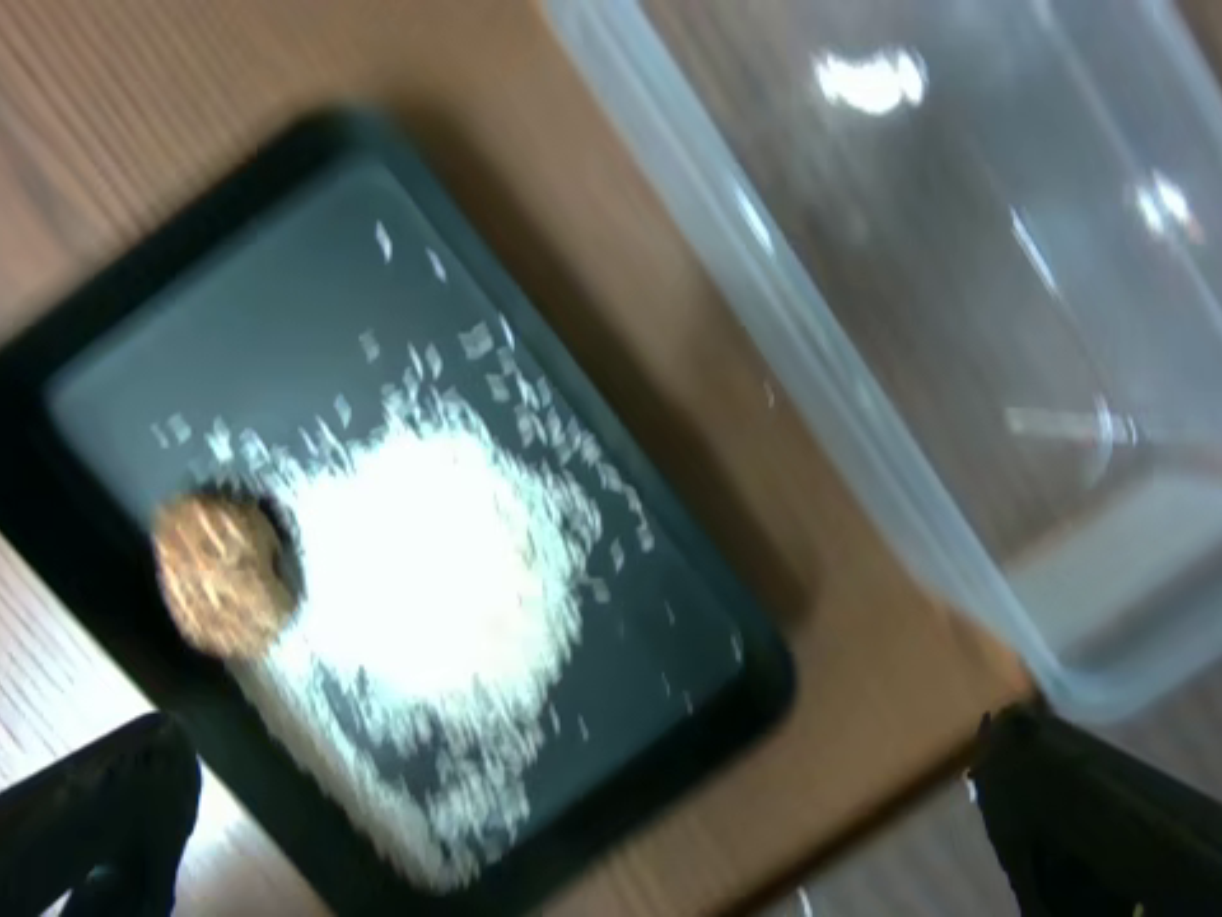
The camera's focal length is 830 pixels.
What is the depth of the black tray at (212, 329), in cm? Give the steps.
True size ≈ 28.2 cm
Edge pixels: (132, 247), (596, 851)
Size in pixels = √((596 − 132)² + (851 − 247)²) = 762 px
Distance = focal length × true size / size in pixels = 830 × 28.2 / 762 = 30.7 cm
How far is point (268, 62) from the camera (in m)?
0.307
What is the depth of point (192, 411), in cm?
31.2
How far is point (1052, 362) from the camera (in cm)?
33.7
